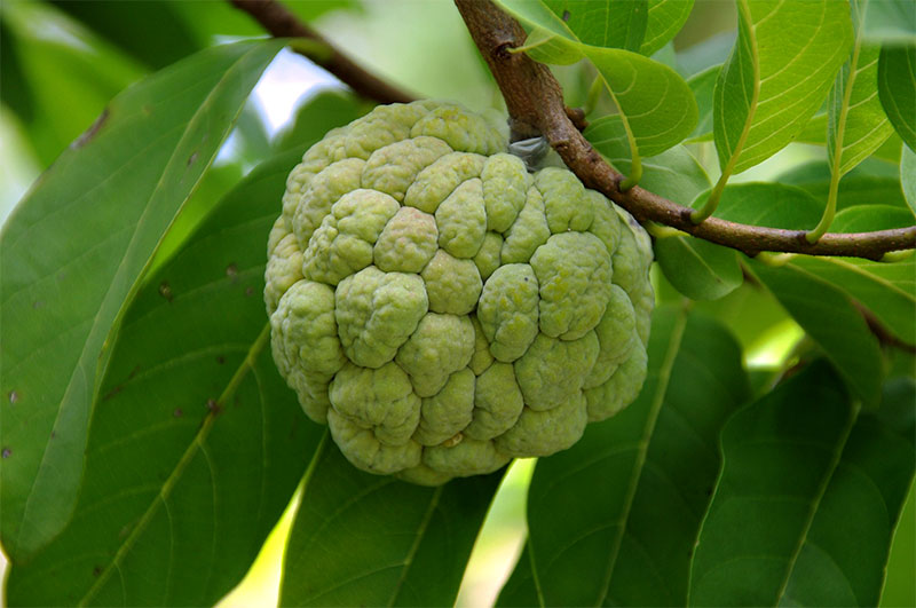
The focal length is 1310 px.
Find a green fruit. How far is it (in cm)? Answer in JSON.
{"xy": [450, 297], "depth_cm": 26.6}
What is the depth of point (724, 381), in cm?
36.9
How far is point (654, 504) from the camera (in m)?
0.34
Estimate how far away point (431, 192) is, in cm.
27.0
